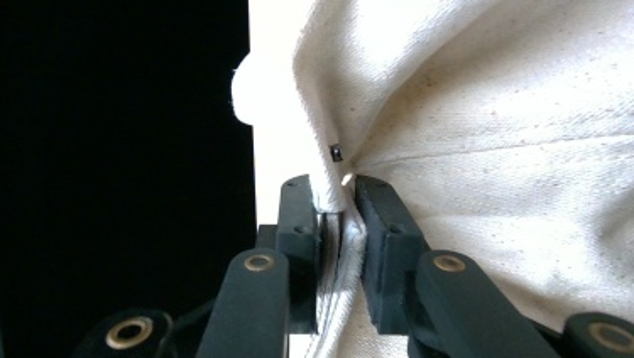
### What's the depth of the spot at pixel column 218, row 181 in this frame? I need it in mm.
1023 millimeters

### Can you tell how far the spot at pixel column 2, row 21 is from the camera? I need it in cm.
77.5 centimeters

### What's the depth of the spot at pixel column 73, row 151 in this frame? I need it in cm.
86.7 centimeters

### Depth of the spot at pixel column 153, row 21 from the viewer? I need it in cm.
88.0 centimeters

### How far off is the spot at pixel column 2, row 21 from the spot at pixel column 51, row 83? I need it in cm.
15.2 centimeters

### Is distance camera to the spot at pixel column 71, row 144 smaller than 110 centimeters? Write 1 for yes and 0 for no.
1

